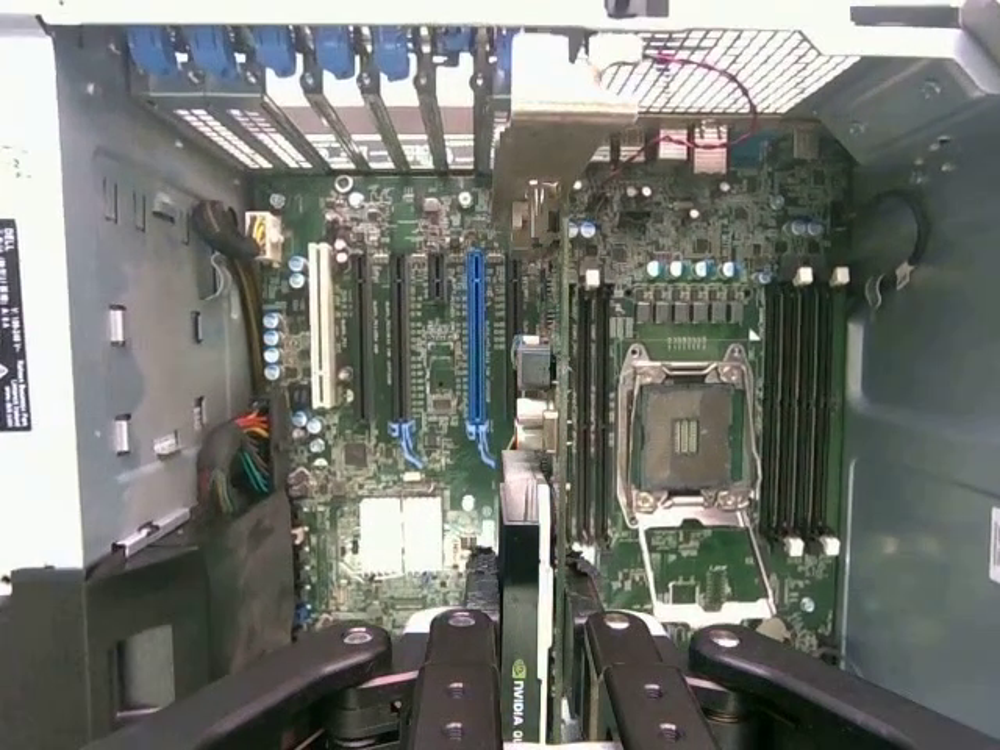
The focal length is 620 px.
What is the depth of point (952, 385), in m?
0.268
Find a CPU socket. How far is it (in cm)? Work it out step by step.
Position in the image: (685, 444)
Edge pixels: (617, 434), (755, 434)
Span in the image = 755 - 617 = 138 px
Physical span: about 7.8 cm
Depth = focal length * physical span / span in the image = 620 * 7.8 / 138 = 35.0 cm
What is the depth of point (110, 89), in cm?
20.8
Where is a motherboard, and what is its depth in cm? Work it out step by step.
Position in the image: (414, 319)
Edge pixels: (267, 377), (840, 393)
Span in the image = sqrt((840 - 267)^2 + (393 - 377)^2) = 573 px
Physical span: about 31.6 cm
Depth = focal length * physical span / span in the image = 620 * 31.6 / 573 = 34.2 cm
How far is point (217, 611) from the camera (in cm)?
23.2
